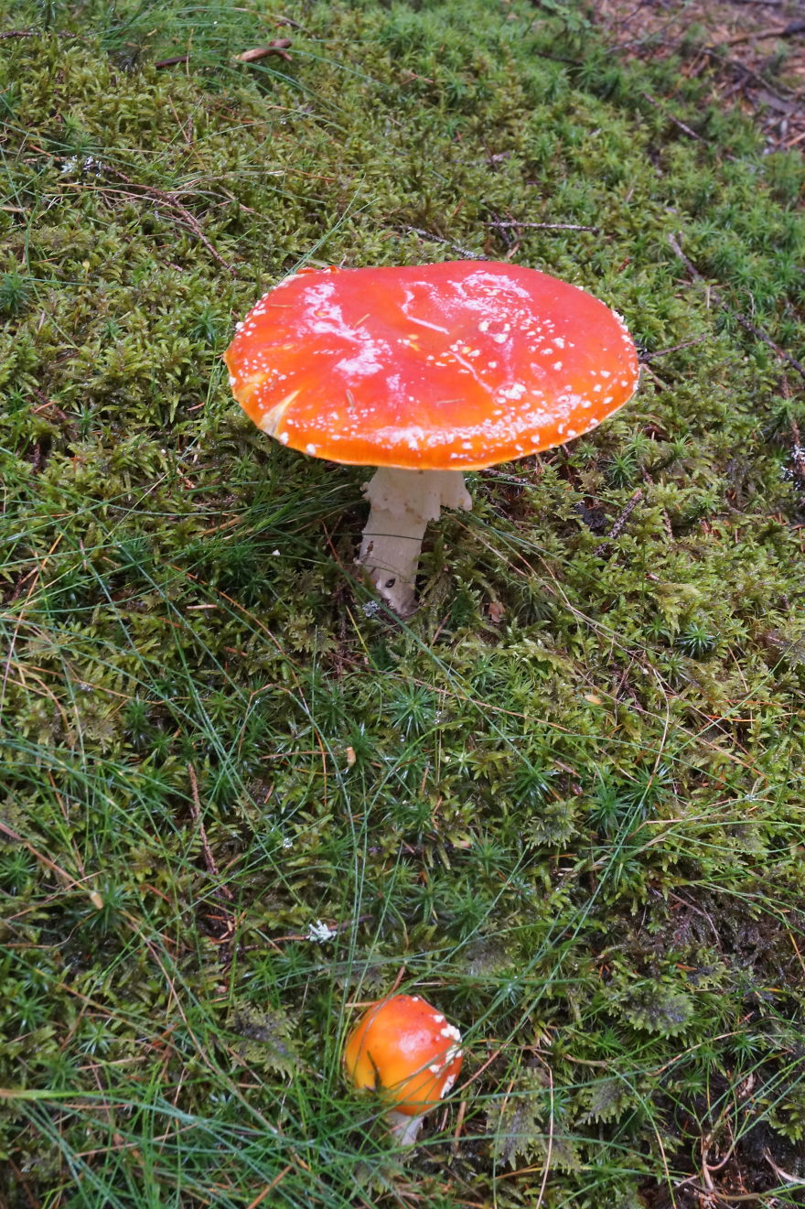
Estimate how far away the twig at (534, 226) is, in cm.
97.9
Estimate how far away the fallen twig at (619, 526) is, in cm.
78.5
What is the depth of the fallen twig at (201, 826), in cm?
65.1
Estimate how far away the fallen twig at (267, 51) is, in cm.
114.8
